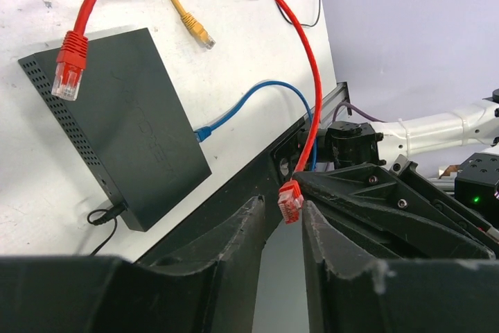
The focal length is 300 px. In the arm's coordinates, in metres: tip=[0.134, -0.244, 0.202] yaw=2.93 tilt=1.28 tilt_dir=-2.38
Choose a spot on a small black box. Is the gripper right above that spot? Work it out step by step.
Small black box: pixel (125, 124)
Where the gripper would land: (73, 192)
Gap right in the picture ≈ 0.025 m
Gap up in the picture ≈ 0.058 m
Picture right, in the arm's axes = (cos(yaw), sin(yaw)) = (cos(2.93), sin(2.93)) = (-0.978, 0.210)
Picture up, in the arm's axes = (-sin(yaw), cos(yaw)) = (-0.210, -0.978)
Move = gap right · picture right + gap up · picture up = 0.025 · (-0.978, 0.210) + 0.058 · (-0.210, -0.978) = (-0.037, -0.051) m
Target = tip + move = (0.134, -0.244) + (-0.037, -0.051) = (0.097, -0.295) m
Distance to move = √((-0.037)² + (-0.051)²) = 0.063 m
Lined up (within 0.02 m)? 0.063 ≥ 0.02, so no
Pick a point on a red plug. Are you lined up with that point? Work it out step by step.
Red plug: pixel (72, 55)
Where the gripper would land: (73, 192)
Gap right in the picture ≈ -0.030 m
Gap up in the picture ≈ 0.092 m
Picture right, in the arm's axes = (cos(yaw), sin(yaw)) = (cos(2.93), sin(2.93)) = (-0.978, 0.210)
Picture up, in the arm's axes = (-sin(yaw), cos(yaw)) = (-0.210, -0.978)
Move = gap right · picture right + gap up · picture up = -0.030 · (-0.978, 0.210) + 0.092 · (-0.210, -0.978) = (0.010, -0.096) m
Target = tip + move = (0.134, -0.244) + (0.010, -0.096) = (0.144, -0.340) m
Distance to move = √(0.010² + (-0.096)²) = 0.097 m
Lined up (within 0.02 m)? 0.097 ≥ 0.02, so no
